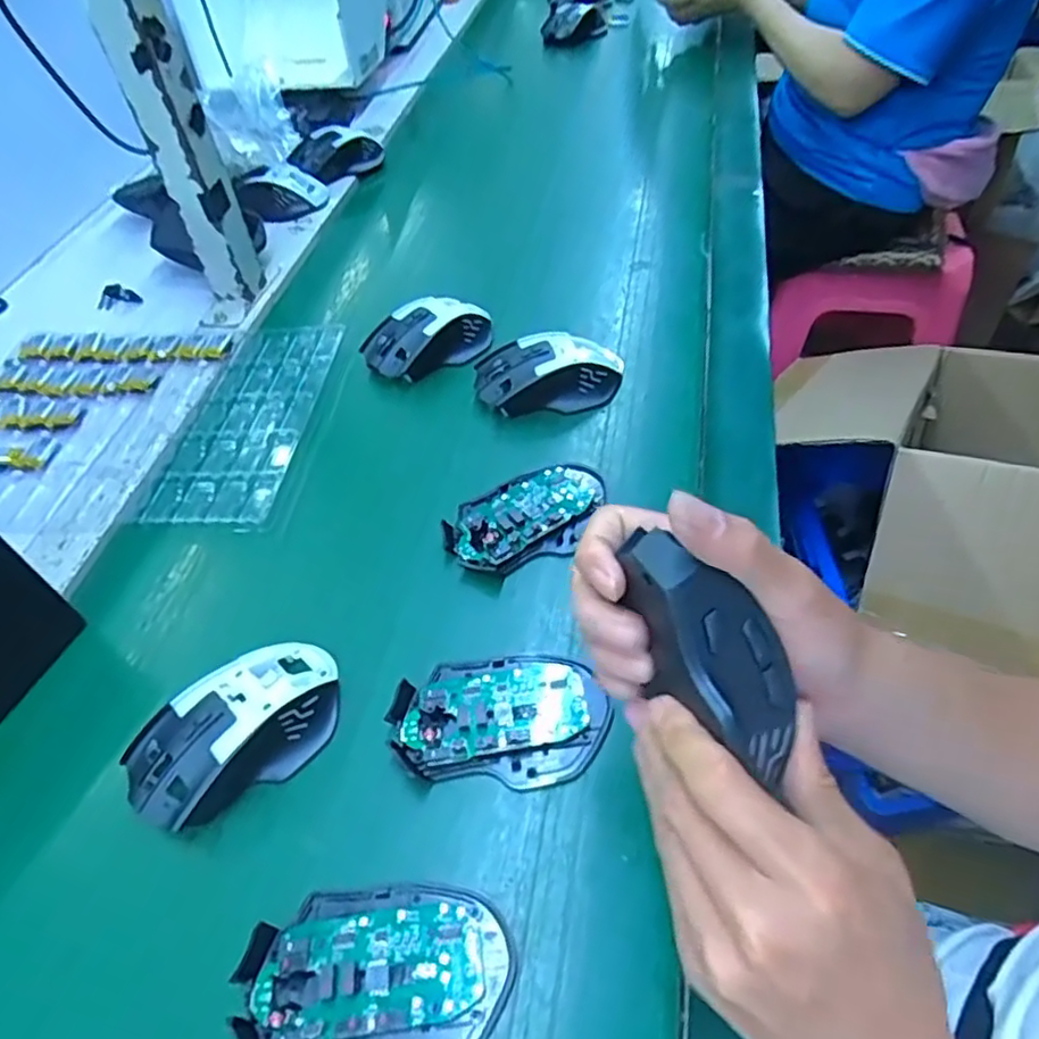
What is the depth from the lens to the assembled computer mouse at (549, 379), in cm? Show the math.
Edges: (475, 376), (624, 371)
Real span parallel to the image plane: about 11.6 cm
Apparent span = sqrt((624 - 475)^2 + (376 - 371)^2) = 149 px
Focal length: about 720 px
Distance from the camera = focal length * real span / apparent span = 720 * 11.6 / 149 = 56.1 cm
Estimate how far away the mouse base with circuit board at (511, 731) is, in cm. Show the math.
Edges: (389, 739), (612, 712)
Real span parallel to the image plane: about 12.1 cm
Apparent span = sqrt((612 - 389)^2 + (739 - 712)^2) = 225 px
Distance from the camera = focal length * real span / apparent span = 720 * 12.1 / 225 = 38.7 cm
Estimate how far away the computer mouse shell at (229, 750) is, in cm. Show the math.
Edges: (127, 791), (338, 677)
Real span parallel to the image plane: about 12.8 cm
Apparent span = sqrt((338 - 127)^2 + (791 - 677)^2) = 240 px
Distance from the camera = focal length * real span / apparent span = 720 * 12.8 / 240 = 38.4 cm
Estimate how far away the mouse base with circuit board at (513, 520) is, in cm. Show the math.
Edges: (443, 545), (604, 498)
Real span parallel to the image plane: about 11.1 cm
Apparent span = sqrt((604 - 443)^2 + (545 - 498)^2) = 168 px
Distance from the camera = focal length * real span / apparent span = 720 * 11.1 / 168 = 47.6 cm
